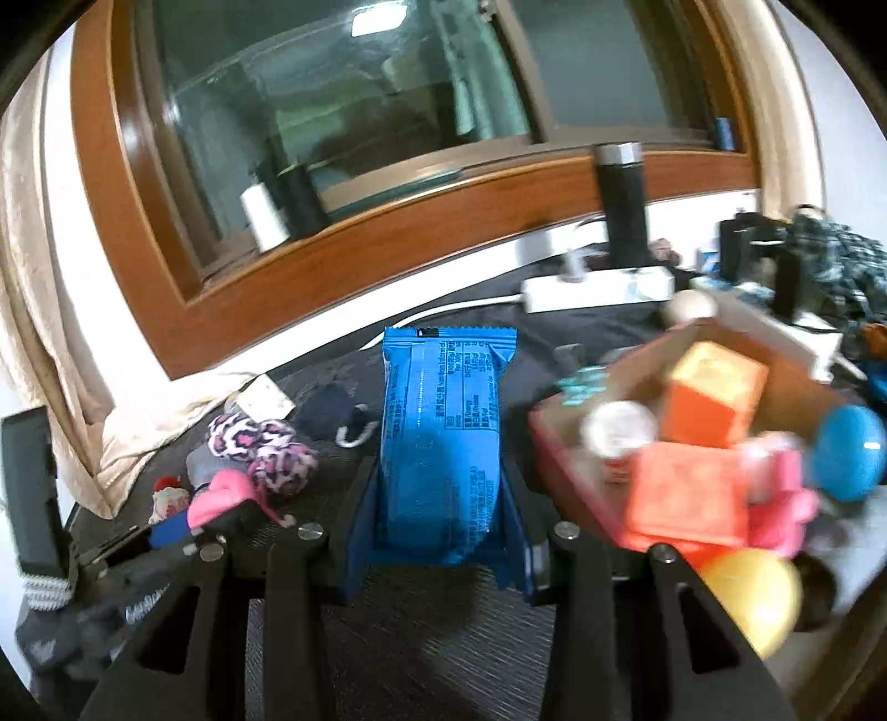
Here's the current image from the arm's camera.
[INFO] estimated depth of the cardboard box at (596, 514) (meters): 0.133
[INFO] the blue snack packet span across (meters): 0.041
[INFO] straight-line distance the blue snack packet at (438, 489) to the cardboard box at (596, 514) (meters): 0.079
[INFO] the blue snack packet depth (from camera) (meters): 0.109
